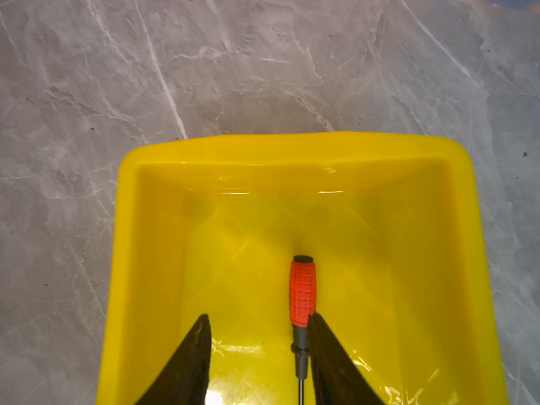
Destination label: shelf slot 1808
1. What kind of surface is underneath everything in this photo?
A grey, marble-look surface with white veins
2. How far into the scene is the spot at pixel [466, 35], counting from the camera in metres?
0.205
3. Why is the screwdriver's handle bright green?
The screwdriver's handle isn't green; it's red with a black end.
4. In terms of distance from the camera, by what margin does the screwdriver at [302, 294] exceed the yellow bin at [293, 149] in metres?
0.039
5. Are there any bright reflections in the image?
Yes, shiny glare spots near the bottom
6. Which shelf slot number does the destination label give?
The label gives shelf slot 1808.
7. Looking at this photo, is the spot at pixel [312, 330] farther from the camera than the spot at pixel [151, 82]? Write 1 for yes and 0 for no.
0
8. Depth to the spot at pixel [177, 41], please. (Unit: metres)
0.220
